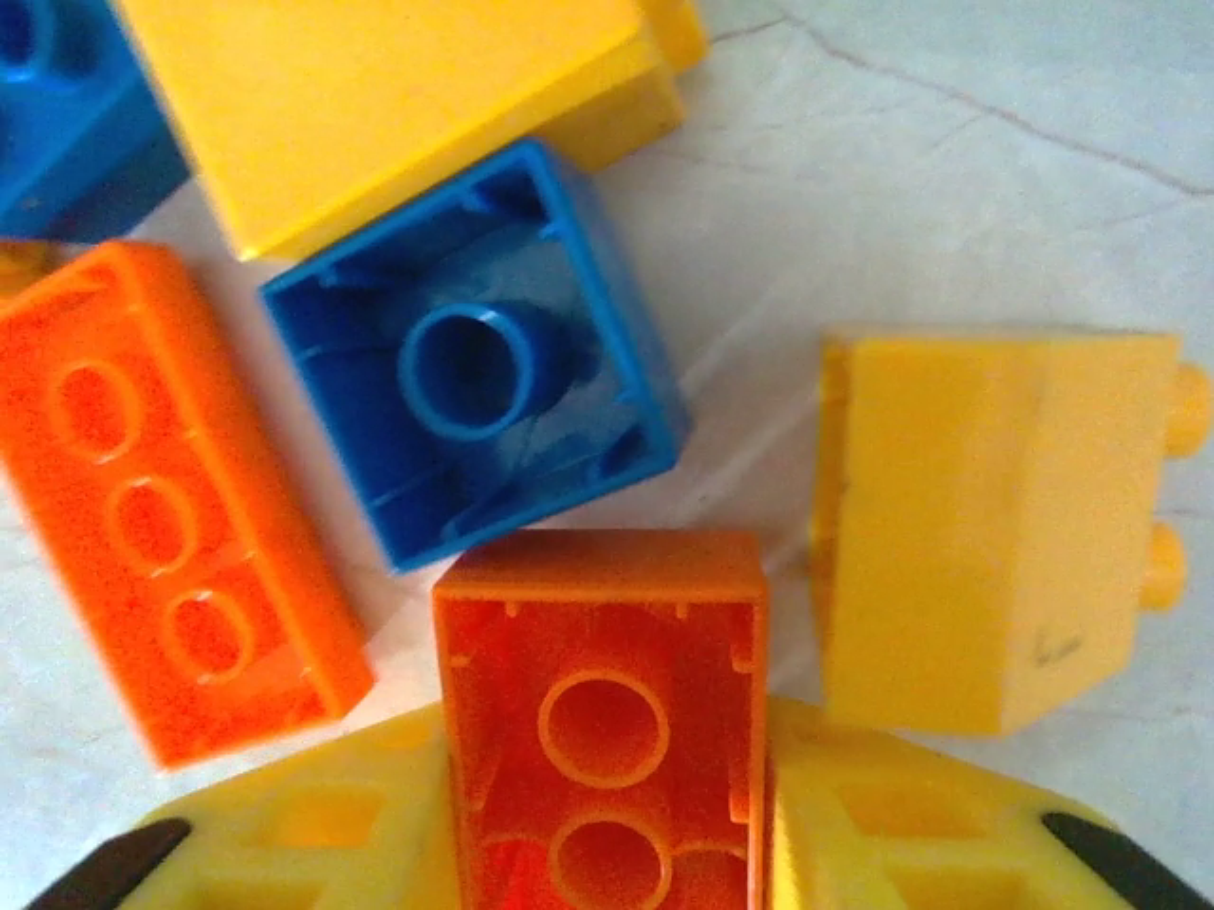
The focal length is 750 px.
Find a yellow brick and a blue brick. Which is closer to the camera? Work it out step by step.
Yellow brick: pixel (323, 112), depth ≈ 5.9 cm
Blue brick: pixel (475, 342), depth ≈ 8.3 cm
Compare the depths: 5.9 < 8.3
Closer to the camera: yellow brick
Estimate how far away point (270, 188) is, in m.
0.06
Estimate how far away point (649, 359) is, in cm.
7.3
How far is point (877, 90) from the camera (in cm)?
7.8
